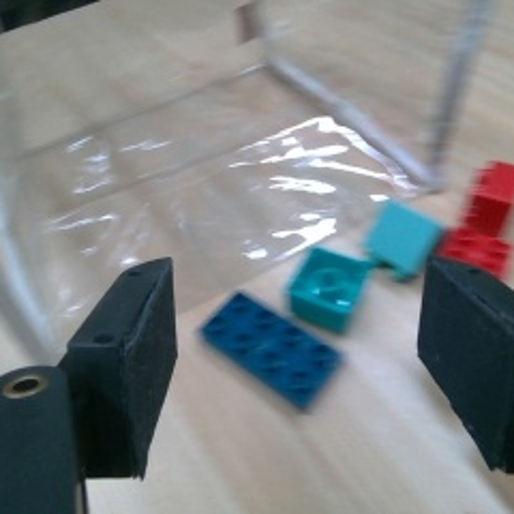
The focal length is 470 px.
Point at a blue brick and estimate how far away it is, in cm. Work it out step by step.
Location: (288, 358)
Opposite edges: (220, 310), (323, 384)
Span in pixels = sqrt((323 - 220)^2 + (384 - 310)^2) = 127 px
Physical span: about 6.0 cm
Distance from the camera = focal length * physical span / span in pixels = 470 * 6.0 / 127 = 22.2 cm
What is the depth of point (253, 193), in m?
0.295
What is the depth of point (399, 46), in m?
0.404
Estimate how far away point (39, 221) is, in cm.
29.2
